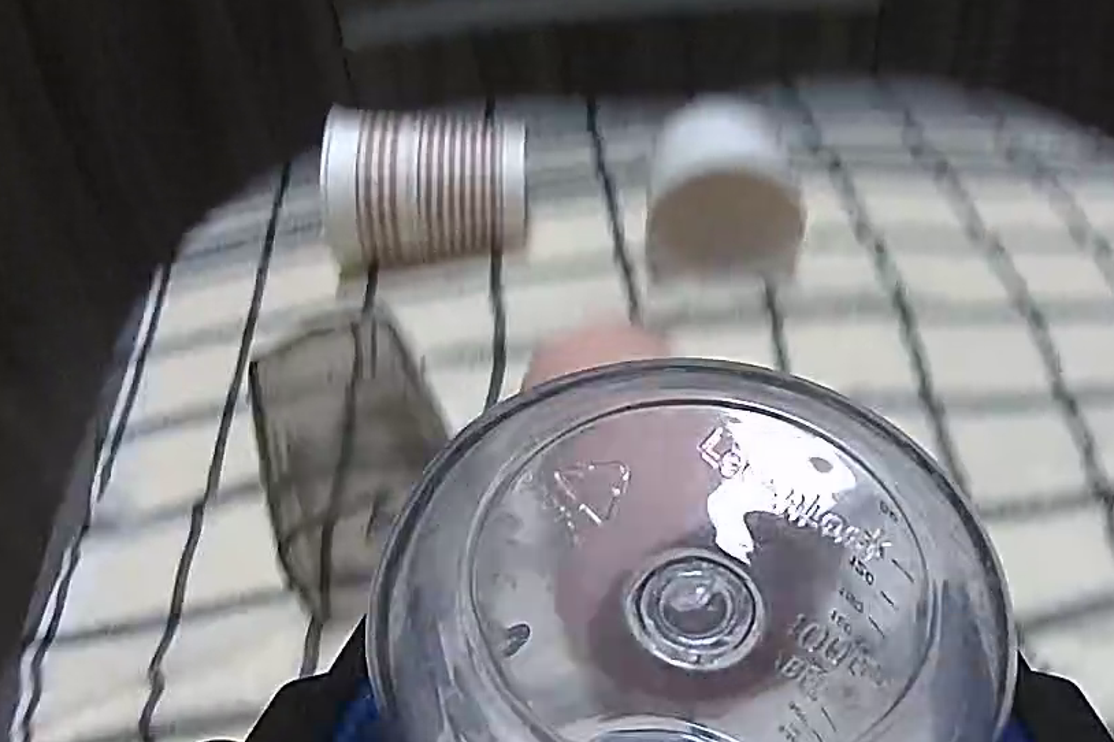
**Question:** Should I advise someone starting from the white cup at [726, 193] to search to the left in the image for the striped paper cup at [424, 186]?
**Answer:** yes

**Question:** Starting above the striped paper cup at [424, 186], does the gripper need to move right in the image to reach the white cup at [726, 193]?
**Answer:** yes

